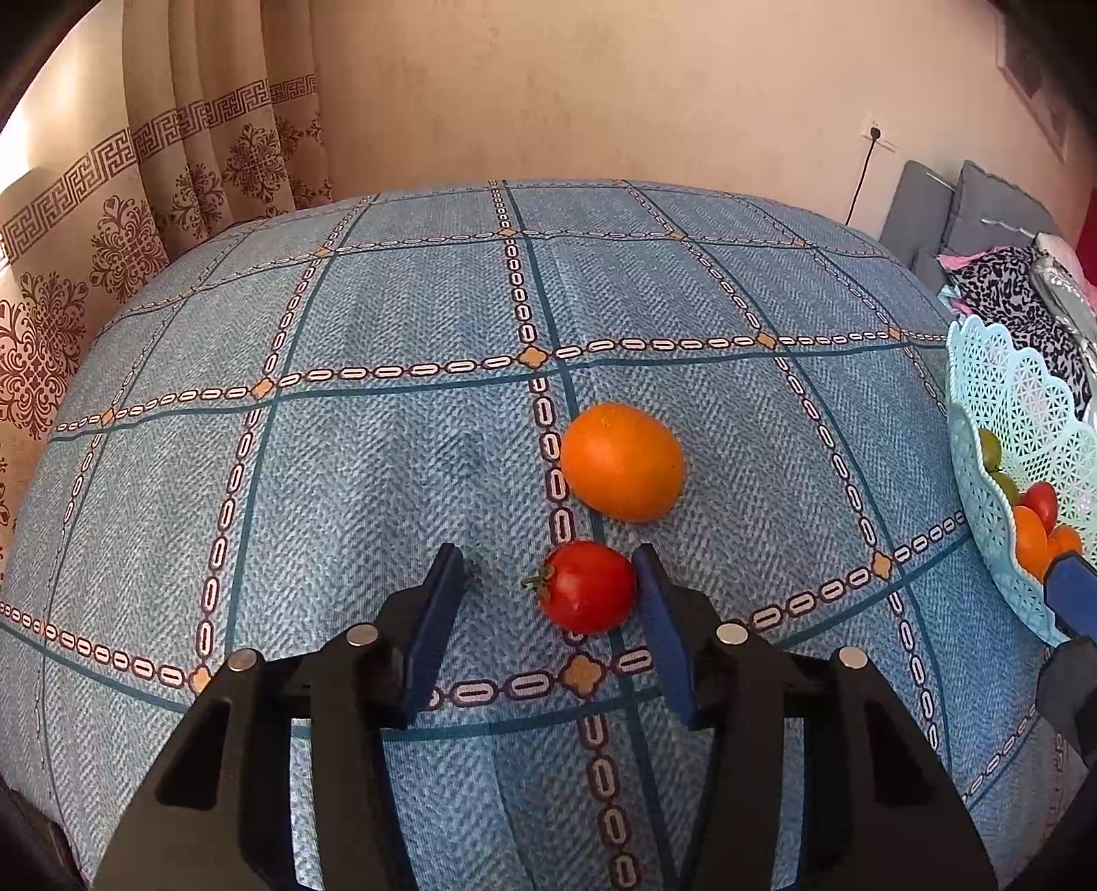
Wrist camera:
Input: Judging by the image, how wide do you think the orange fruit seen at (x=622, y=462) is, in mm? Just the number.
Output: 40
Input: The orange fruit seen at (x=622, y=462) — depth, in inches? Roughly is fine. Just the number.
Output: 5
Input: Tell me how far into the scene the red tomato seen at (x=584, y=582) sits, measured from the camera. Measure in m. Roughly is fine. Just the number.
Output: 0.11
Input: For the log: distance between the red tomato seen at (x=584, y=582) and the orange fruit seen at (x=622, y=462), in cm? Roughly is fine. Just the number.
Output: 4
